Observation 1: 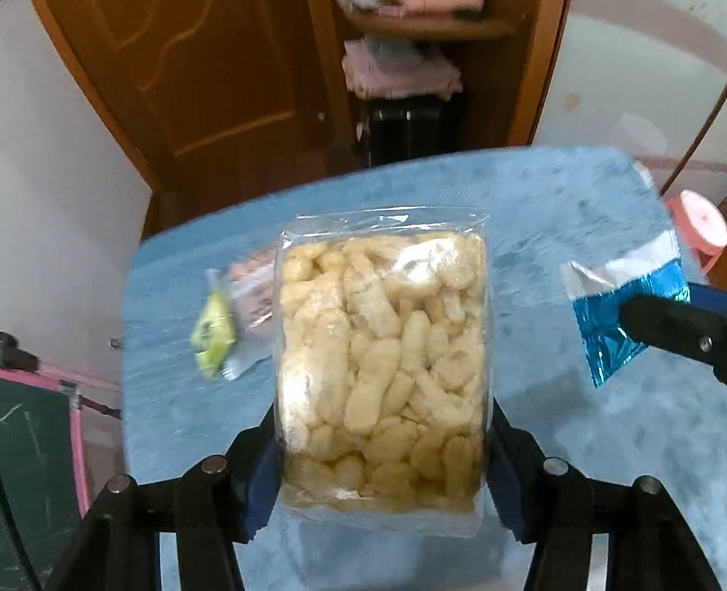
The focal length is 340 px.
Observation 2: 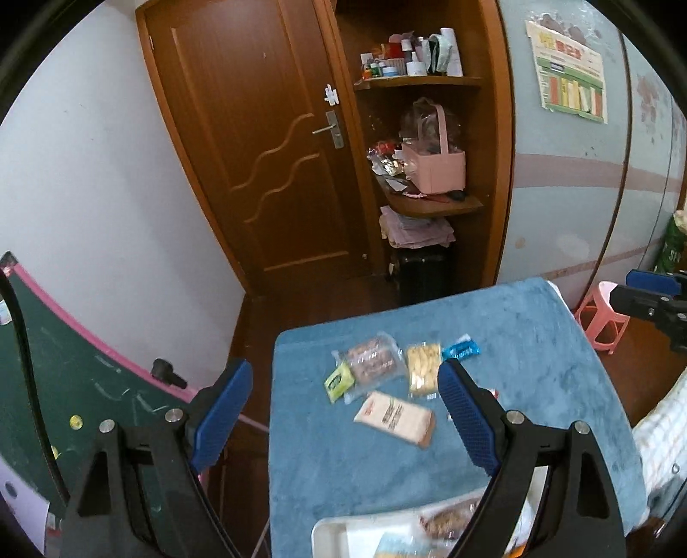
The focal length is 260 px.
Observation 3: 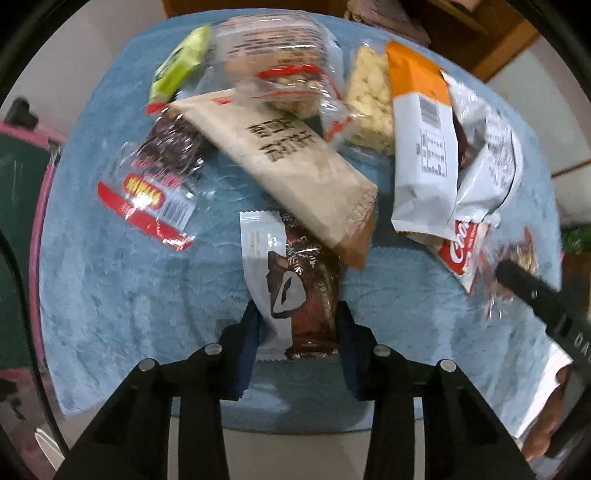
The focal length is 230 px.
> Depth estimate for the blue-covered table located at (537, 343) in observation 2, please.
40.9 cm
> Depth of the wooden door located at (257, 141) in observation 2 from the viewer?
107.1 cm
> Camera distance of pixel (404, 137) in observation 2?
86.1 cm
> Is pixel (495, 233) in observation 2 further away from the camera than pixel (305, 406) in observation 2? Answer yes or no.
yes
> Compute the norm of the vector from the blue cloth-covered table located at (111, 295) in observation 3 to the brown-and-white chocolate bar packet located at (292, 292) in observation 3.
12.8 cm
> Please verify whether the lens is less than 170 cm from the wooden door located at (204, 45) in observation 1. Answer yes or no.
yes
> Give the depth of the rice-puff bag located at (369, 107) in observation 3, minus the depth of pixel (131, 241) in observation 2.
-63.2 cm
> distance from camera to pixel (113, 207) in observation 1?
100.4 cm
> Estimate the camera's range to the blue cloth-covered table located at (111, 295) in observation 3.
11.9 cm
